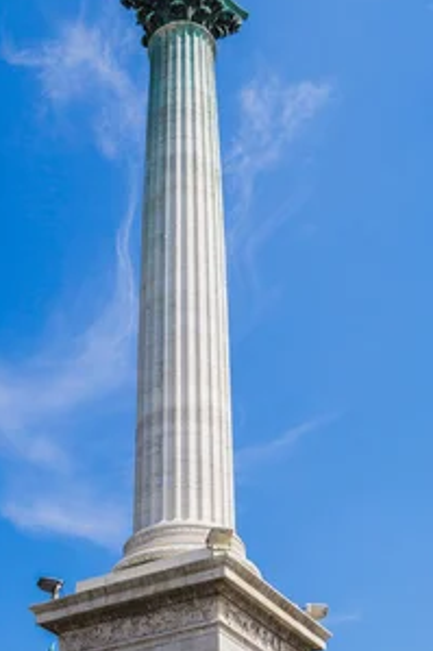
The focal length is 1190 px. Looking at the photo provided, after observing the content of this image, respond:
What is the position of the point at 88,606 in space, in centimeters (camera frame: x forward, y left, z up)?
(2157, 236, -516)

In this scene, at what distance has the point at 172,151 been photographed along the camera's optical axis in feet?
93.5

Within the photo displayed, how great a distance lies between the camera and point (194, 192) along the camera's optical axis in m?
28.0

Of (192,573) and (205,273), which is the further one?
(205,273)

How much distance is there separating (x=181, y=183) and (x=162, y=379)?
17.1 feet

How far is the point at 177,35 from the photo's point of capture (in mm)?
30811

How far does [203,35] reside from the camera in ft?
102

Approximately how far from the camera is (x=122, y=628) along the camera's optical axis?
2119cm

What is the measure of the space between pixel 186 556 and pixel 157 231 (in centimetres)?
900

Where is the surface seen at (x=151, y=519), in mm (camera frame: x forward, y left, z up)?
(23649, 1308, -3876)

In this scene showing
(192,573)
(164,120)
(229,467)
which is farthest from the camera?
(164,120)

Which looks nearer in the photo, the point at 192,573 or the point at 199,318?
the point at 192,573

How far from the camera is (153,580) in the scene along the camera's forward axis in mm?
20942

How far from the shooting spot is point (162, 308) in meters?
26.3

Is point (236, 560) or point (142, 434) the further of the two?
point (142, 434)

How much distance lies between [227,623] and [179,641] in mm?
887

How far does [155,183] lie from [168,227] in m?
1.47

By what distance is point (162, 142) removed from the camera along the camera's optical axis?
28.7m

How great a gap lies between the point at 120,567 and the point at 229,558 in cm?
283

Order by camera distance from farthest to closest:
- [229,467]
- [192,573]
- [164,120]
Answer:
[164,120] → [229,467] → [192,573]

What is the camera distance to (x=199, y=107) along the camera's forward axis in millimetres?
29471

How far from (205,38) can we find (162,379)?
10331 millimetres

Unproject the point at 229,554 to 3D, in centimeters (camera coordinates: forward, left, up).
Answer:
(2088, -23, -404)
